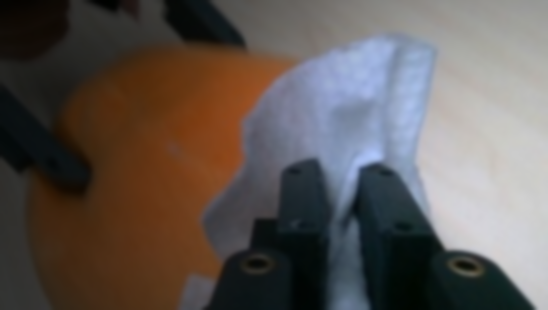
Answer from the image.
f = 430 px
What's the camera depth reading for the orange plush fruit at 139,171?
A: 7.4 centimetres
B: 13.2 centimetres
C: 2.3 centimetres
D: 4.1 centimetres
B
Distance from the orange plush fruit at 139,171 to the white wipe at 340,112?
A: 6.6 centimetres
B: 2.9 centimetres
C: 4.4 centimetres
A
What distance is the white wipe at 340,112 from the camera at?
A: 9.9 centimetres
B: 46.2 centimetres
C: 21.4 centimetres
A
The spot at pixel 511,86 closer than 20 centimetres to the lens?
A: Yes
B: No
B
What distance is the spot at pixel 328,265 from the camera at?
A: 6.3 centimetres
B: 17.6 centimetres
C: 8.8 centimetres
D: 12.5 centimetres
C
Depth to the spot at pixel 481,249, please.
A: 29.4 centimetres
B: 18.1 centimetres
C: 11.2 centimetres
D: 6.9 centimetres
B
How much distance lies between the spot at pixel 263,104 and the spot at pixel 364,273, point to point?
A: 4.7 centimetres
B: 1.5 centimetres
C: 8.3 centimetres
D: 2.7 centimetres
A
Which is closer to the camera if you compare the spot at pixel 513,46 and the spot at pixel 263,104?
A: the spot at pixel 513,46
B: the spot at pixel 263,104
B
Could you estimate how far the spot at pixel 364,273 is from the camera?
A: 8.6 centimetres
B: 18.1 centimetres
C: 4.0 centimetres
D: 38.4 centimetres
A
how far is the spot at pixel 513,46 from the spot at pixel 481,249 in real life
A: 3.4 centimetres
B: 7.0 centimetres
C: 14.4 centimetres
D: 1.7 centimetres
C
